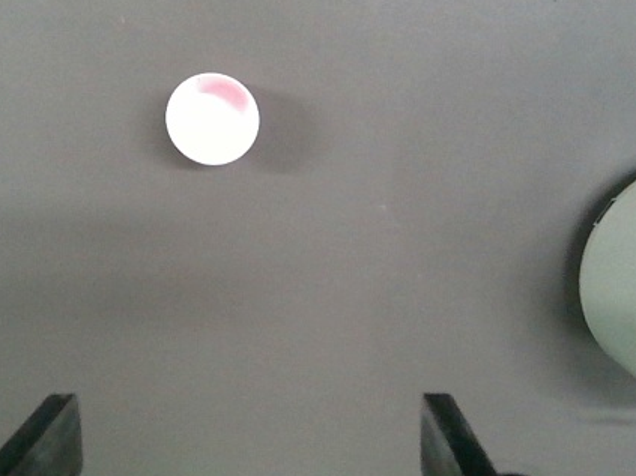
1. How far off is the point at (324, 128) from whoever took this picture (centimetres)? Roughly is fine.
57cm
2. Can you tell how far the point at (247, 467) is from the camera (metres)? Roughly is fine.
0.68m
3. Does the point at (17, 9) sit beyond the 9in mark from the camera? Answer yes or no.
yes
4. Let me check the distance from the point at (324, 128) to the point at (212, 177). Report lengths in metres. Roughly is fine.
0.12m
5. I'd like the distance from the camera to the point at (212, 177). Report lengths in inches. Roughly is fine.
23in
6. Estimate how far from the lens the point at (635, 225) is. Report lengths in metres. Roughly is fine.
0.56m
